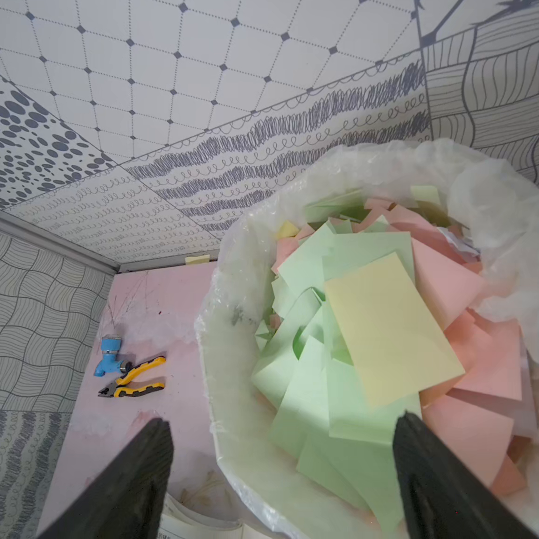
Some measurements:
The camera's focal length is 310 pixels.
Q1. To get the used sticky note at (300, 417) sliding toward the yellow sticky note at (400, 349), which side of it do I hit, right or left, camera view?
(A) left
(B) right
A1. (A) left

Q2. If the used sticky note at (300, 417) got shoved away from the yellow sticky note at (400, 349), would it move to the right from the camera's view?
(A) no
(B) yes
A2. (A) no

